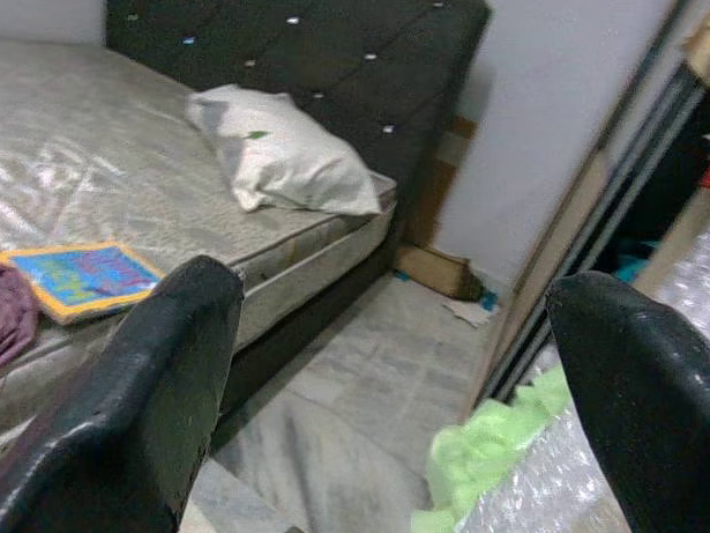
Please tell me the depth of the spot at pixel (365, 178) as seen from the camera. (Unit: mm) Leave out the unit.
1148
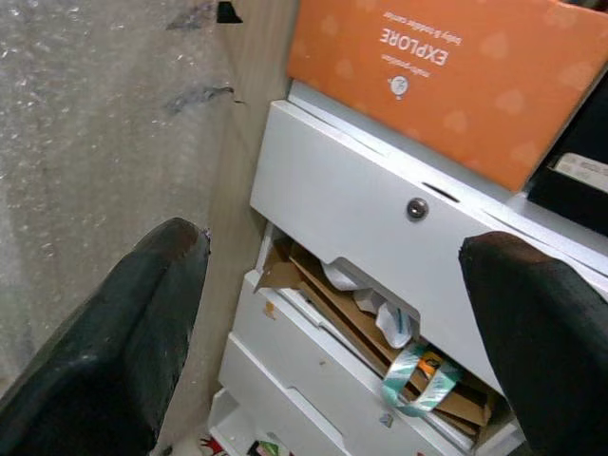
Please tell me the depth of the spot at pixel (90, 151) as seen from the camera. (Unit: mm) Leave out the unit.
287
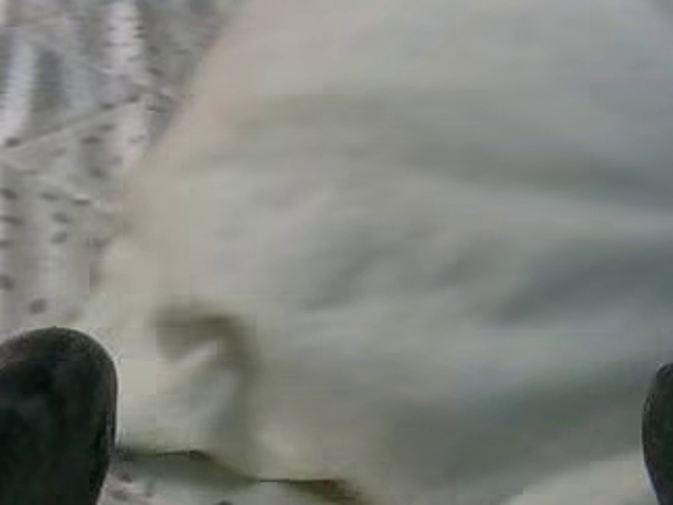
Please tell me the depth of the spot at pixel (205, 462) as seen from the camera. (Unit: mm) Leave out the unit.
234
